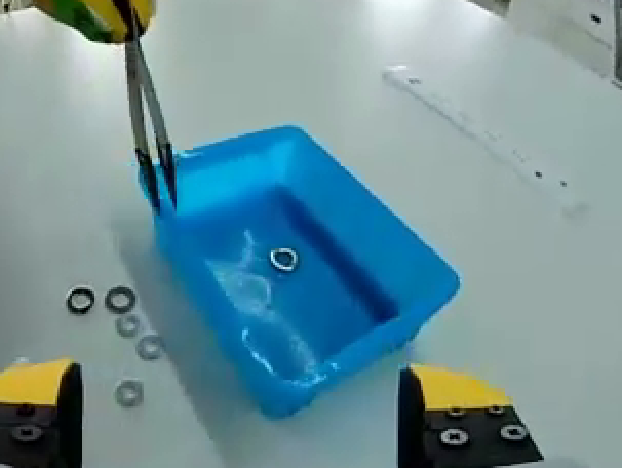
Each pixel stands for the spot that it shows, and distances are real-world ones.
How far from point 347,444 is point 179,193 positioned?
18.6 cm

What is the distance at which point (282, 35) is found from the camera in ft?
1.830

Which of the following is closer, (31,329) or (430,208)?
(31,329)

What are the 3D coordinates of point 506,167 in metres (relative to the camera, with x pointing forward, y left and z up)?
(0.416, -0.204, 0.062)

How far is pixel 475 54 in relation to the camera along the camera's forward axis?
65.0cm

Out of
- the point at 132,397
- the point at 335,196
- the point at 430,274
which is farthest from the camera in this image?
the point at 335,196

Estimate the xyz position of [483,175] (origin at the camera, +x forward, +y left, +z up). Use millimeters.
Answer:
(398, -169, 52)

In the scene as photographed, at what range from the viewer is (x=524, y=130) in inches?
19.11

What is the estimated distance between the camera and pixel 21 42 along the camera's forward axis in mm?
454

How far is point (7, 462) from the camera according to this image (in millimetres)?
81

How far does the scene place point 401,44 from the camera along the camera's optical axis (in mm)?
614

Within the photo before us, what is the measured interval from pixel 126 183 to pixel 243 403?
0.190 meters

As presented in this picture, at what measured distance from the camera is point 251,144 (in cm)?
29.1

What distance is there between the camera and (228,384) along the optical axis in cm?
22.0

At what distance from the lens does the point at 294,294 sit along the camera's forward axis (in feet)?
0.872

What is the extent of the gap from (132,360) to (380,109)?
355 mm

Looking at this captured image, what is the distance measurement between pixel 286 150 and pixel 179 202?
0.086m

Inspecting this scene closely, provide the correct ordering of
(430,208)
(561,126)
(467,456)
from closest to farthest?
1. (467,456)
2. (430,208)
3. (561,126)

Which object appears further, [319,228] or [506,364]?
[319,228]

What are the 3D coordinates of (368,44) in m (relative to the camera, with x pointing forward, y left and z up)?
(0.586, -0.090, 0.271)

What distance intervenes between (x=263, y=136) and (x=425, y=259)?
0.139 meters

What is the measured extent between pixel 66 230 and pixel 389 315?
0.725ft
